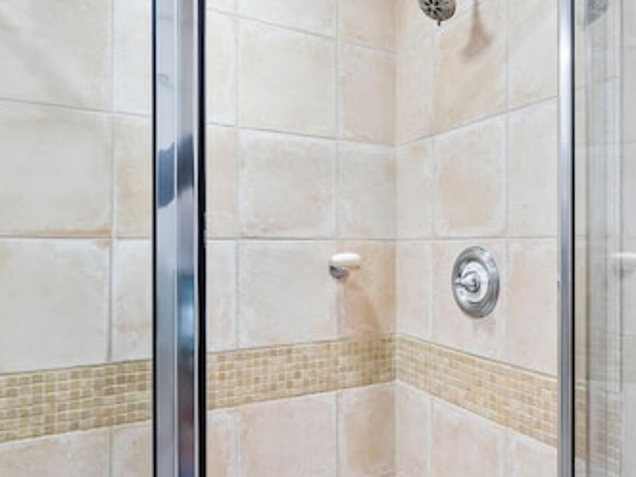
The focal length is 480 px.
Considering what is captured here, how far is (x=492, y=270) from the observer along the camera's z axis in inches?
44.5

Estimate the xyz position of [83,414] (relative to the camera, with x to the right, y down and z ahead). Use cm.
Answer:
(-48, 37, 109)

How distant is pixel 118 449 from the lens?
3.26 feet

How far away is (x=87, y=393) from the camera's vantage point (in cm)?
109

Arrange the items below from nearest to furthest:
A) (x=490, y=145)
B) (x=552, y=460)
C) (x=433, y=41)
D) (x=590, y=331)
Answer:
(x=590, y=331)
(x=552, y=460)
(x=490, y=145)
(x=433, y=41)

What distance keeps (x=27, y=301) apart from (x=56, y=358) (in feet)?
0.44

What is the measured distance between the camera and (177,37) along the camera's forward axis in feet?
1.90

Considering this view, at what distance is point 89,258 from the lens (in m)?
1.07

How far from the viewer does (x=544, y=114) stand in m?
1.00

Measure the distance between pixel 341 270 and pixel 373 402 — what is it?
0.44 meters

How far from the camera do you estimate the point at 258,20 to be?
1353 millimetres

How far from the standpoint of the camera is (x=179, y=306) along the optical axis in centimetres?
59

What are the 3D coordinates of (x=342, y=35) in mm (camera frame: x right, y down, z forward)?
(90, -606, 1443)

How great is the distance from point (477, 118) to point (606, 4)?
44 cm

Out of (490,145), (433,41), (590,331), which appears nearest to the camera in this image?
(590,331)

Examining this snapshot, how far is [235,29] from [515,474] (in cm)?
133

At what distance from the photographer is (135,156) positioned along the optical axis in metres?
0.82

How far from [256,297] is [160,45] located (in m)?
0.85

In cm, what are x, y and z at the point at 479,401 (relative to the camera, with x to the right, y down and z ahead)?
(43, 42, 118)

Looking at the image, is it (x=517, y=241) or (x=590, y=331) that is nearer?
(x=590, y=331)

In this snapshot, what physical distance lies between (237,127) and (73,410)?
0.76m

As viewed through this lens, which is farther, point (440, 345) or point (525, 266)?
point (440, 345)

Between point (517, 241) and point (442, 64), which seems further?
point (442, 64)
